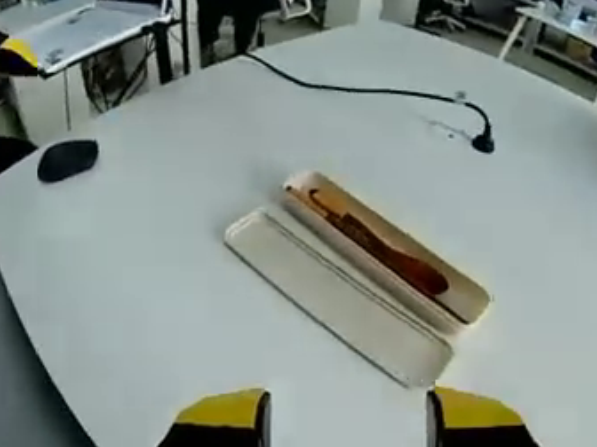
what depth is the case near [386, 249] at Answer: About 35 centimeters from the camera.
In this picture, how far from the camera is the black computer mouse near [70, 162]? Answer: 44 centimeters or so.
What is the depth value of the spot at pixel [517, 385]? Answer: 26 centimeters from the camera.
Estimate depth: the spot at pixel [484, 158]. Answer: It's about 50 centimeters away.
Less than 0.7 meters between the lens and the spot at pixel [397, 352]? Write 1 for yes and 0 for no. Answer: 1
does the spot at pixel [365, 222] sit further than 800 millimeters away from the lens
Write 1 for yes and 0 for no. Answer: 0
